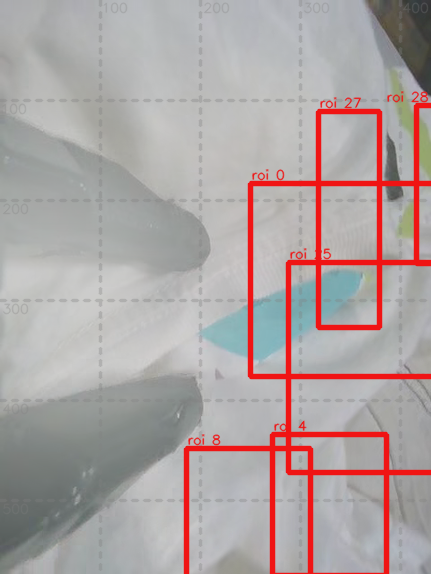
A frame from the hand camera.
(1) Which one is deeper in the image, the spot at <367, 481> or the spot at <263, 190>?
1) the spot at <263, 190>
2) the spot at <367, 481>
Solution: 2)
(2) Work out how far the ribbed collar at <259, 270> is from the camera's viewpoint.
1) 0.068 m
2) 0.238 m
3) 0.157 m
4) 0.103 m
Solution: 4)
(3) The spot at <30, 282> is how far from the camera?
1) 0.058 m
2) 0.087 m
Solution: 2)
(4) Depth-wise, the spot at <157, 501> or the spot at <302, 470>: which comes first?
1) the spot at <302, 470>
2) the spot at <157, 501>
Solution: 2)
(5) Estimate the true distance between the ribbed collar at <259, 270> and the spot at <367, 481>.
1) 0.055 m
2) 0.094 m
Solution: 2)
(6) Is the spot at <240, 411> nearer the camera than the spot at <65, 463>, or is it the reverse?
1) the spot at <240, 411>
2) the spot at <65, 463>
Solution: 2)
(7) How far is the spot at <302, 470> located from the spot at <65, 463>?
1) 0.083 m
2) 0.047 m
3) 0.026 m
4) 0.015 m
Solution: 1)
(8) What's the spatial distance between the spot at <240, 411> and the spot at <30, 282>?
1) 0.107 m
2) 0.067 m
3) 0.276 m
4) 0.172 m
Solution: 2)
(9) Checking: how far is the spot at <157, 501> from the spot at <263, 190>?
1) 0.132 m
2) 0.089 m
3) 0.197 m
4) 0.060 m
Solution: 2)
